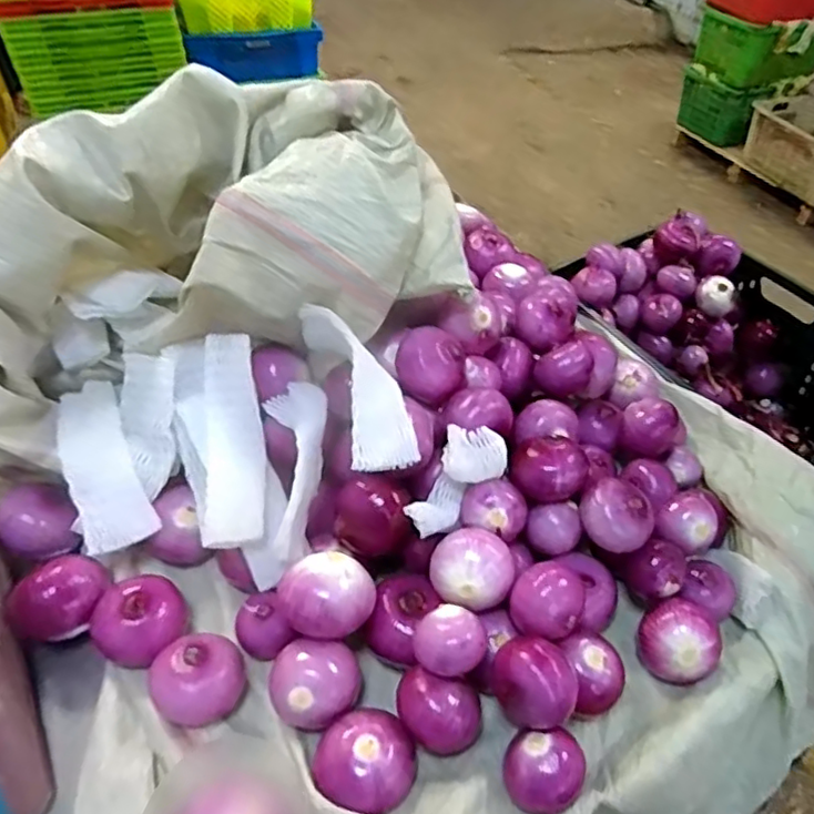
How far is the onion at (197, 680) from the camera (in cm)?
66.8
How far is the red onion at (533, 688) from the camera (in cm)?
63.4
